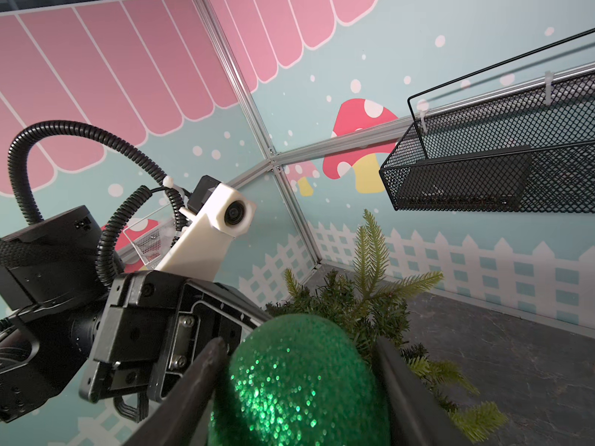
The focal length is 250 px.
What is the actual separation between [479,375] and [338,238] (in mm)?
515

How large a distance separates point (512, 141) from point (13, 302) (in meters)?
0.614

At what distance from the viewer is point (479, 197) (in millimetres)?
326

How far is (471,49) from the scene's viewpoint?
0.389 meters

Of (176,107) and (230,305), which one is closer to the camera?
(230,305)

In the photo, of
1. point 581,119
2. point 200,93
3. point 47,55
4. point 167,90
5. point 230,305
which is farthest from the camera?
point 200,93

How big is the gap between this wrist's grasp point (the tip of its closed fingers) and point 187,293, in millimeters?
104

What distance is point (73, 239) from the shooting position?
0.186m

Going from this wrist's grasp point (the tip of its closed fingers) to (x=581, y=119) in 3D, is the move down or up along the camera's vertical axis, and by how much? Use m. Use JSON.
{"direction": "up", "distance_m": 0.177}

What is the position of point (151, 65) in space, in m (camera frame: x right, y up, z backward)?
(-0.392, 0.394, -0.665)

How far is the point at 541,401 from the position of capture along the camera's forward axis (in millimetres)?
404

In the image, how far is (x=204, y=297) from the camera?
169 millimetres

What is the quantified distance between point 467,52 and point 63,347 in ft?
2.002

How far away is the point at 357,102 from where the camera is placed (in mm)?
575

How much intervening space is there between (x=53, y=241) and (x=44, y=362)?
8.9 cm

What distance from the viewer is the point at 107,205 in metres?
0.628

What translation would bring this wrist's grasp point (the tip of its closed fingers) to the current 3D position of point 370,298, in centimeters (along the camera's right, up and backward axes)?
(8.0, -3.0, -18.4)

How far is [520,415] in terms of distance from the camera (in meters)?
0.401

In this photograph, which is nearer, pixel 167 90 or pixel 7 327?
pixel 7 327

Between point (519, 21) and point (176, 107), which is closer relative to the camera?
point (519, 21)

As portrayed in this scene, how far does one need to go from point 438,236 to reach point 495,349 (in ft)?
0.777

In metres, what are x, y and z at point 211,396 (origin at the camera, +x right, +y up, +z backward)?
(-0.024, -0.046, -0.072)

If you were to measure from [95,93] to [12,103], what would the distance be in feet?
0.475

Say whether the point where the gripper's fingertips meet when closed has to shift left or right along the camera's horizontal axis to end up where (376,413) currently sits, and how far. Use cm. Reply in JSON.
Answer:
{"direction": "right", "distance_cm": 1.9}

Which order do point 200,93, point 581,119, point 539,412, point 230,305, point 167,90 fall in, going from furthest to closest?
1. point 200,93
2. point 167,90
3. point 539,412
4. point 581,119
5. point 230,305

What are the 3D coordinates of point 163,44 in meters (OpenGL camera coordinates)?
(-0.368, 0.455, -0.678)

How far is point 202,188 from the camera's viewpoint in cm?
20.1
